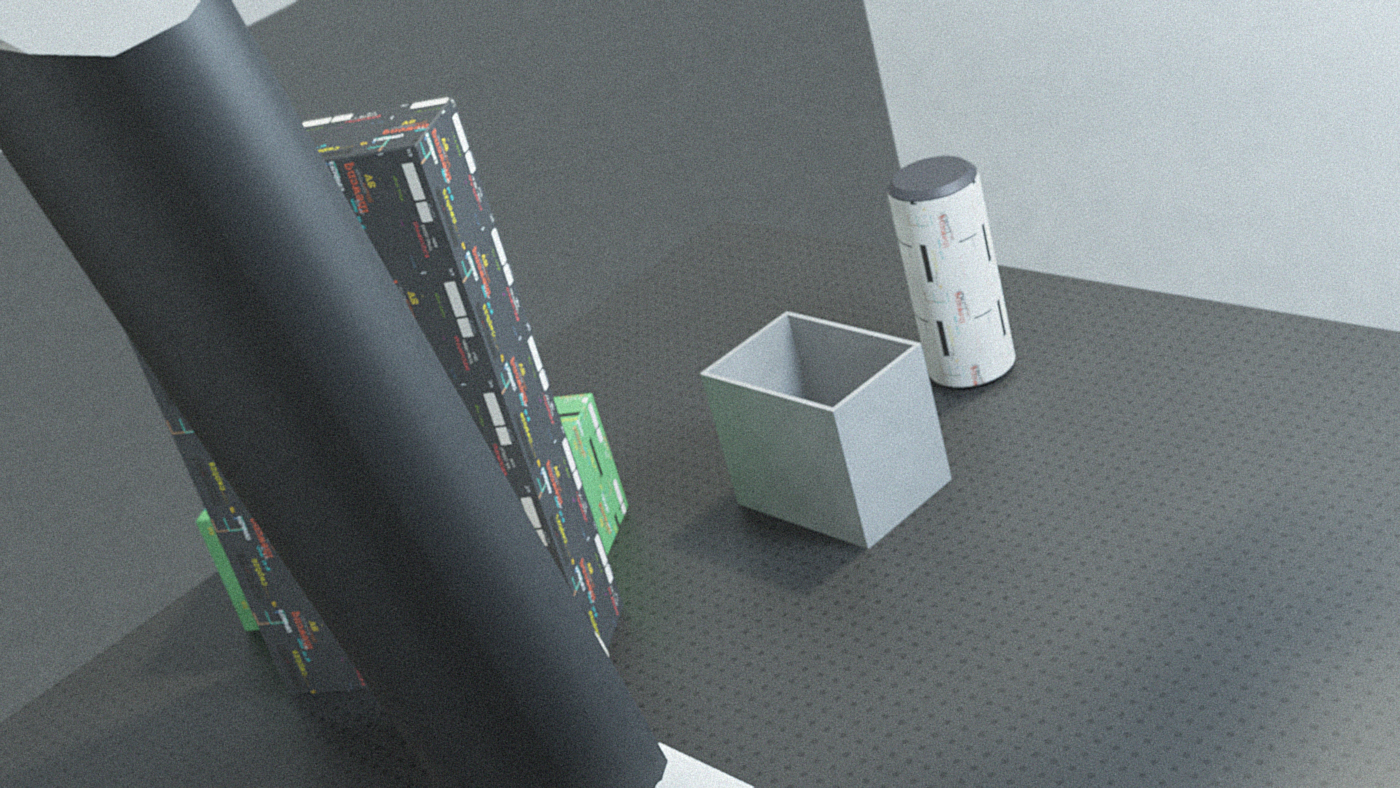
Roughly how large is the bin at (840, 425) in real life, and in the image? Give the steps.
Physical size ≈ 12.4 cm
Edge pixels: (726, 459), (932, 399)
Size in pixels = √((932 − 726)² + (459 − 399)²) = 215 px
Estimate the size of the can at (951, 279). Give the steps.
Physical size ≈ 14.0 cm
Edge pixels: (928, 158), (973, 388)
Size in pixels = √((973 − 928)² + (388 − 158)²) = 234 px
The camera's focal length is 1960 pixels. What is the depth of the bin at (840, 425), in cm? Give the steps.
Depth = focal length × physical size / size in pixels = 1960 × 12.4 / 215 = 113.0 cm
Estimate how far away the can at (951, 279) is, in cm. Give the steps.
Depth = focal length × physical size / size in pixels = 1960 × 14.0 / 234 = 117.3 cm
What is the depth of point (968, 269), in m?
1.13
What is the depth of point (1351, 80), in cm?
130.3
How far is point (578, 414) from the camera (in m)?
1.10
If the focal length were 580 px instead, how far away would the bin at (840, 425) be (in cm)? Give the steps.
Depth = focal length × physical size / size in pixels = 580 × 12.4 / 215 = 33.5 cm
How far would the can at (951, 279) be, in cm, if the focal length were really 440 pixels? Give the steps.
Depth = focal length × physical size / size in pixels = 440 × 14.0 / 234 = 26.3 cm
